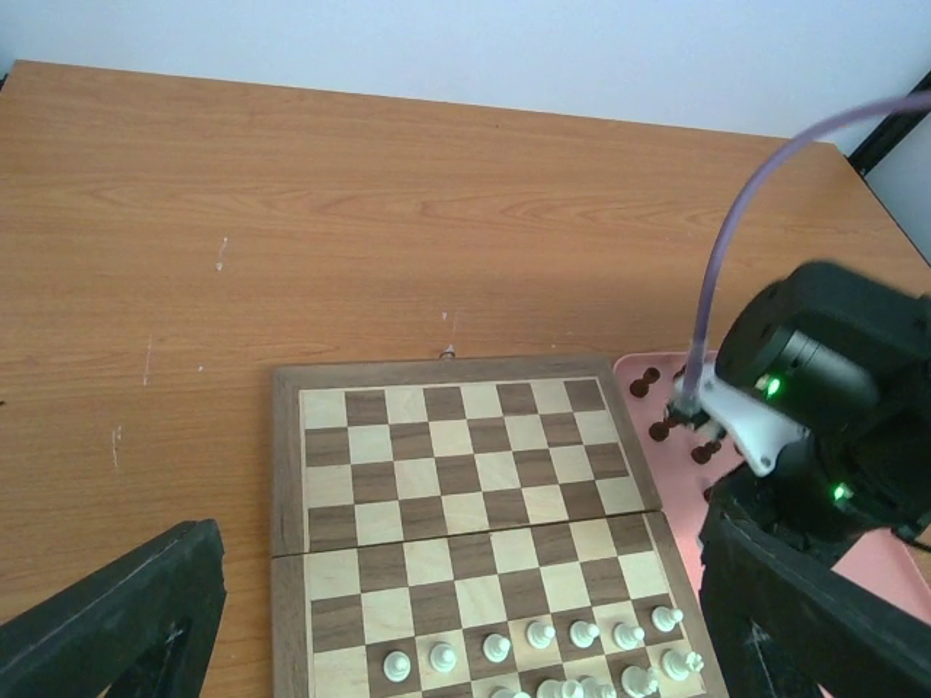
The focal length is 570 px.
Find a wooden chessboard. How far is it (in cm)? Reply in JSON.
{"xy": [460, 500], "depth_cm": 40.6}
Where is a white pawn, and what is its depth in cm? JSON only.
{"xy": [680, 665], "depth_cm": 37.1}
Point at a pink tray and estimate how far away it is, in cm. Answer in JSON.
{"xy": [877, 563], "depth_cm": 47.6}
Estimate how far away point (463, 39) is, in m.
0.659
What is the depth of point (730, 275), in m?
0.653
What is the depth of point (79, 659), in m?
0.061
